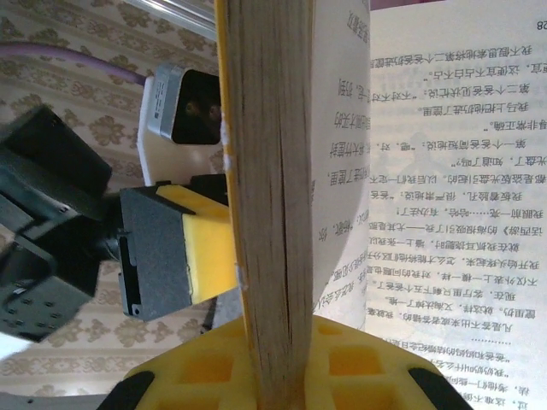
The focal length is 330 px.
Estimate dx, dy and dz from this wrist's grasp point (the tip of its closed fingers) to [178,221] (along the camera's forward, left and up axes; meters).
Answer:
(0.033, 0.038, 0.029)

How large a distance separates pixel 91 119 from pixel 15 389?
552mm

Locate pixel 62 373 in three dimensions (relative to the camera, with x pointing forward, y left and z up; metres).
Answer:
(0.671, 0.434, -0.344)

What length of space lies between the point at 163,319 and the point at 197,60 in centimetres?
62.7

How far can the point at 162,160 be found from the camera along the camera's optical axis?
0.645 ft

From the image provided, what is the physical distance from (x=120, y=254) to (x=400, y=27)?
0.18m

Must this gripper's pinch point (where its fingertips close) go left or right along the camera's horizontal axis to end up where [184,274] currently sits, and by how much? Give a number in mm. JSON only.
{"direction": "left", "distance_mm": 36}

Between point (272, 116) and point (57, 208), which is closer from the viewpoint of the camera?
point (272, 116)

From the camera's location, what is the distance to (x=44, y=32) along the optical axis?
670 millimetres

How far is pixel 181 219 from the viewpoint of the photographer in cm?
12.5

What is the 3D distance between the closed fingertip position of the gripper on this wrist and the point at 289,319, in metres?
0.03

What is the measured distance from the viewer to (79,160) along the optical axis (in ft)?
0.68

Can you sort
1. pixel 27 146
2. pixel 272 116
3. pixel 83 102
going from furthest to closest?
pixel 83 102, pixel 27 146, pixel 272 116

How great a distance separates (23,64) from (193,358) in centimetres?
81.8

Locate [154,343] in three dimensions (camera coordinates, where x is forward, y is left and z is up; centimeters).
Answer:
(75.4, 27.7, -31.6)

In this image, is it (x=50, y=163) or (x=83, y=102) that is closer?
(x=50, y=163)

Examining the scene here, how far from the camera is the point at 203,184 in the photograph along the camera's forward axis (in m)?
0.20

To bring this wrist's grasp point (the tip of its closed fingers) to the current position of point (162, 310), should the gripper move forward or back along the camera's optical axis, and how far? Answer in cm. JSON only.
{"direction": "forward", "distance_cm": 4.5}

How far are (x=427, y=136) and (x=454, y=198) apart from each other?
0.04m

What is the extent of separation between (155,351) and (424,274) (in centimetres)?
73.9

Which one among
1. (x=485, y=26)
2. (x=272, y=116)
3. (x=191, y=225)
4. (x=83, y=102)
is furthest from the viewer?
(x=83, y=102)

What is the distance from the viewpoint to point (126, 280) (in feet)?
0.51

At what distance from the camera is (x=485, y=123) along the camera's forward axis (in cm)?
15.9

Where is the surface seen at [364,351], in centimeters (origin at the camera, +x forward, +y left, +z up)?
(7.1, -1.9, -3.1)

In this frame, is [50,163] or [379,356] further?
[50,163]

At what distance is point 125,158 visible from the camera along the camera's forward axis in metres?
0.74

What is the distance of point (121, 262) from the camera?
15.3cm
